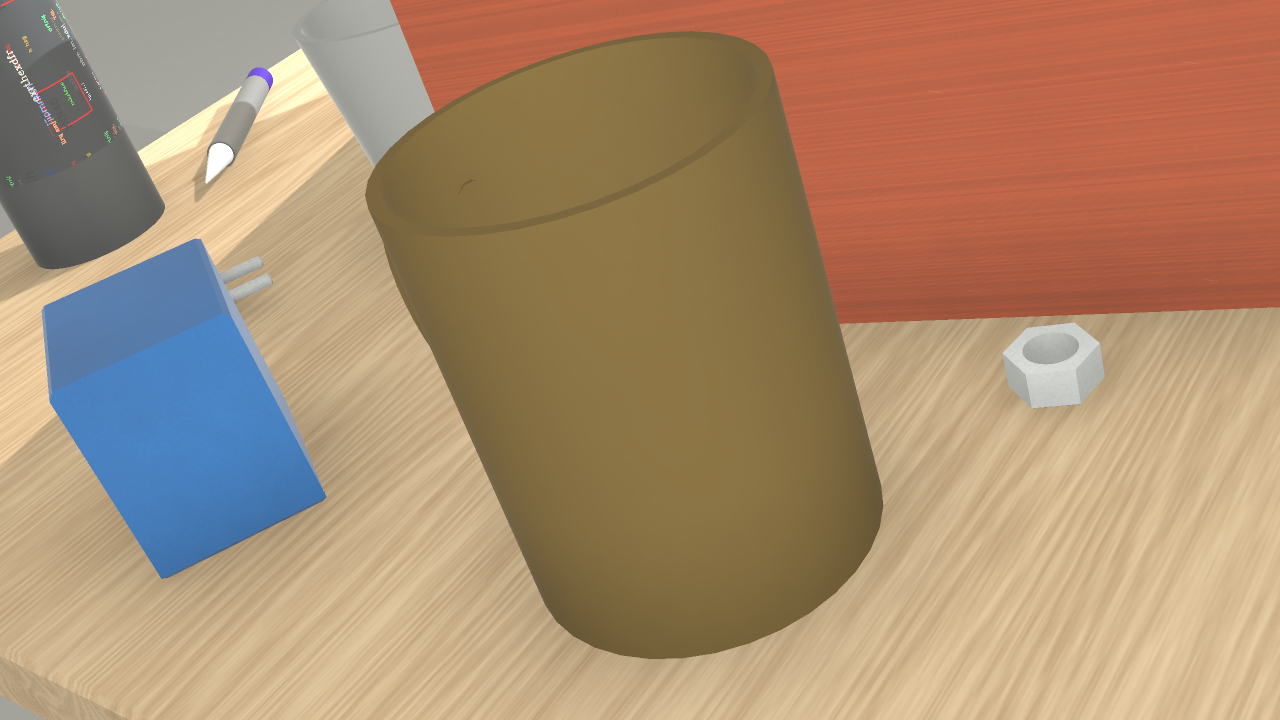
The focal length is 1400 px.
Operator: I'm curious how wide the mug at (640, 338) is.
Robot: Approx. 7.9cm
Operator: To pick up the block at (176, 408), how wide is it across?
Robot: Approx. 5.0cm
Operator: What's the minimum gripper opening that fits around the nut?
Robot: Approx. 2.2cm
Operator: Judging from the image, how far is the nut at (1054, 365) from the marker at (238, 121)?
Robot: Approx. 45.5cm
